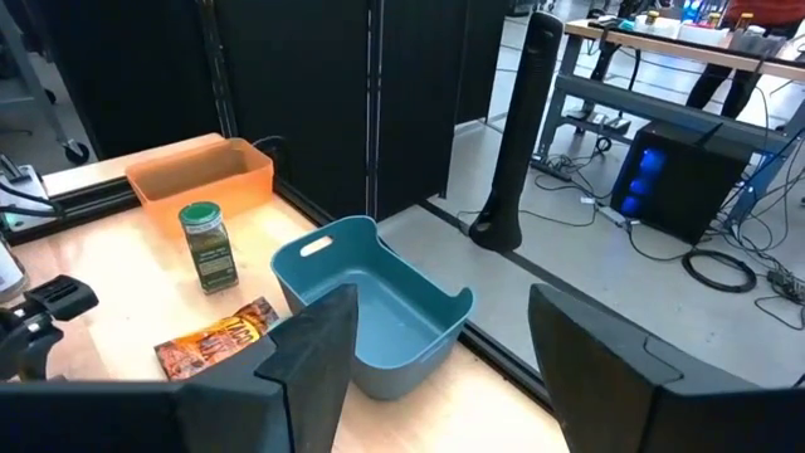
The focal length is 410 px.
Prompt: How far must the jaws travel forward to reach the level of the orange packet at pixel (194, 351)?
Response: 24.7 centimeters

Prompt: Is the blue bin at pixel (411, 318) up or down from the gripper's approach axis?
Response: Down

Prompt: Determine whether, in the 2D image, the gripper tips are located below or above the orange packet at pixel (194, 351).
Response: Above

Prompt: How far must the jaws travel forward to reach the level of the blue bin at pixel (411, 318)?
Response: 31.7 centimeters

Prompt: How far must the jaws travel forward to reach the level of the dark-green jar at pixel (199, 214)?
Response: 32.8 centimeters

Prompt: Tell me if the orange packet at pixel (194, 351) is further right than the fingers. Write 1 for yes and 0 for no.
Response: 0

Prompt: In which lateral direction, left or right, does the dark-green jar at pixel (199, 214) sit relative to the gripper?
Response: Left

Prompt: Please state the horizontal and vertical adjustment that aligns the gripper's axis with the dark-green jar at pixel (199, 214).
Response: 23.9 centimeters to the left, then 8.7 centimeters down

